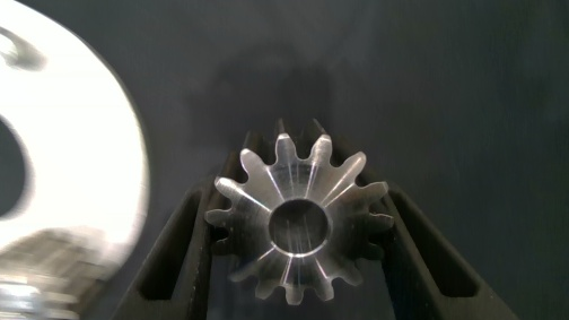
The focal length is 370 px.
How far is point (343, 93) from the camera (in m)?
0.156
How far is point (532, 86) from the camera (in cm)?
15.3
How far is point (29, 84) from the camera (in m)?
0.153
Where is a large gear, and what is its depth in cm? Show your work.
Position in the image: (299, 221)
Edge pixels: (220, 252), (385, 182)
Apparent size = √((385 - 220)² + (252 - 182)²) = 179 px
Actual size ≈ 4.7 cm
Depth = focal length · actual size / apparent size = 370 · 4.7 / 179 = 9.7 cm
